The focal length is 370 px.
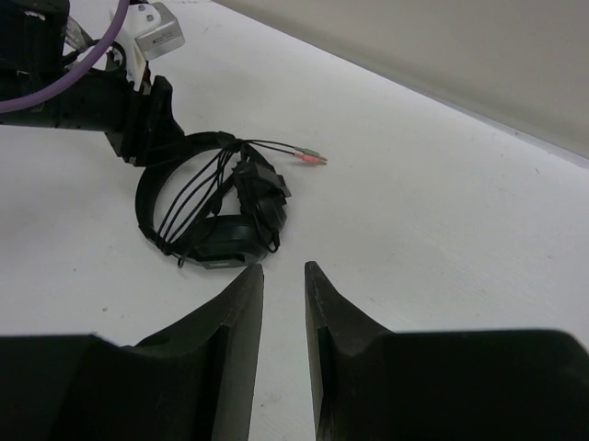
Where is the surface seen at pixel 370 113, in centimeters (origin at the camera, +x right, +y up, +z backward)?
(10.6, 15.7, -51.8)

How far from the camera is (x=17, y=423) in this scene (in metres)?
0.029

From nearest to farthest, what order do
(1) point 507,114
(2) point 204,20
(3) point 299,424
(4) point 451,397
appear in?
(4) point 451,397
(3) point 299,424
(1) point 507,114
(2) point 204,20

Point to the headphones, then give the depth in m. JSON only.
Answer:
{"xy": [216, 207], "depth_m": 0.434}

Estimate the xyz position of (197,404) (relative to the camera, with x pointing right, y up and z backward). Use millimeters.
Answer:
(-17, -30, -60)

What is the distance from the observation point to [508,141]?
48.2 centimetres

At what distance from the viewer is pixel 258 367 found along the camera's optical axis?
1.254ft

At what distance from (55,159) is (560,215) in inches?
26.73

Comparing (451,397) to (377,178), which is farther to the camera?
(377,178)

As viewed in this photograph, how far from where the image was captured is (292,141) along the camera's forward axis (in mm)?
506

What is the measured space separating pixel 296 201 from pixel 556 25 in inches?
13.44

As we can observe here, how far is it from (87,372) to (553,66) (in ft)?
1.747

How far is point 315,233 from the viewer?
444mm

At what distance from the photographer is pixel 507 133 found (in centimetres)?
48.8

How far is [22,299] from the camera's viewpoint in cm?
43.4

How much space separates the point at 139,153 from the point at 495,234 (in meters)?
0.413

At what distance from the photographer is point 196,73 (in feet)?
1.897

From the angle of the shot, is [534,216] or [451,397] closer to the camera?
[451,397]
